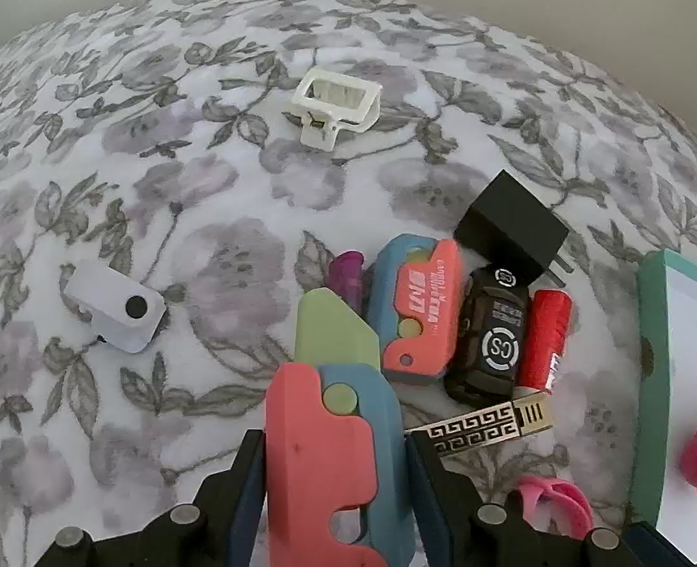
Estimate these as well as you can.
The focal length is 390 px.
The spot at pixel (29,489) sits 13.8 cm from the camera.
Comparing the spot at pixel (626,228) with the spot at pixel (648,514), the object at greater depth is the spot at pixel (626,228).
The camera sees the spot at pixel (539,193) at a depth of 23.2 cm.
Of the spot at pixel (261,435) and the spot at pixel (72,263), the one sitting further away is the spot at pixel (72,263).
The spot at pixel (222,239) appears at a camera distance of 20.7 cm.
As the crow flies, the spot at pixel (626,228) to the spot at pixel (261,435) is 26.8 cm.
